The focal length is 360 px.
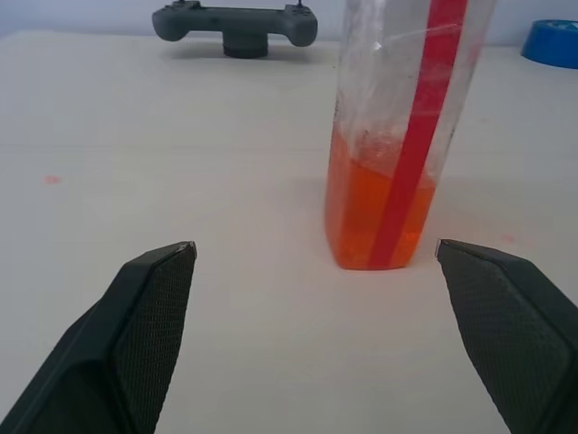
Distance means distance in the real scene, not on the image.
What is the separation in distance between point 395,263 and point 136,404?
0.148 meters

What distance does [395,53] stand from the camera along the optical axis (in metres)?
0.135

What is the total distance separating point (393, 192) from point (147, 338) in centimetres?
12.4

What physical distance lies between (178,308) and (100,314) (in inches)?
1.00

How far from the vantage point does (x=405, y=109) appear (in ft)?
0.473

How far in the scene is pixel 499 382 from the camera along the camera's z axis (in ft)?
0.239

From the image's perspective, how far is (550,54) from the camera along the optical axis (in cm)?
52.1

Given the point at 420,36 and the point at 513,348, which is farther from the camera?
the point at 420,36

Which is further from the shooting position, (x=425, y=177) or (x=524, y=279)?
(x=425, y=177)

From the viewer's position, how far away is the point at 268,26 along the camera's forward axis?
45.4 centimetres

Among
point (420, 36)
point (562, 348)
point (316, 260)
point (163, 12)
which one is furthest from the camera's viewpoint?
point (163, 12)

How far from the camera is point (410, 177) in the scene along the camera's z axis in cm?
15.8

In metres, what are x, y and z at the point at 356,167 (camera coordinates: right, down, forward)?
(0.030, -0.022, 0.161)

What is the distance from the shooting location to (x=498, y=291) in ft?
0.241

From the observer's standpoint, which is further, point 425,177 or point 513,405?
point 425,177

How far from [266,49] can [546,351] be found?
50.7 cm

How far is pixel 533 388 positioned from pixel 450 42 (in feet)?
0.380

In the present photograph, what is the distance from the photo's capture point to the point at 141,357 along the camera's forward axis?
0.066 meters

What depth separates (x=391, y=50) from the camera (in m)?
0.134

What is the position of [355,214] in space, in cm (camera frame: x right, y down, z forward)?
(3.1, -0.1, 17.2)

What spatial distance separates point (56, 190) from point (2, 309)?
9.9 cm

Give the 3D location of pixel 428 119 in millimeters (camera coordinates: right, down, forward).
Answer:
(56, -39, 145)

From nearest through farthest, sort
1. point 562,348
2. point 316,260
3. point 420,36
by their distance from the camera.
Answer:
point 562,348 < point 420,36 < point 316,260
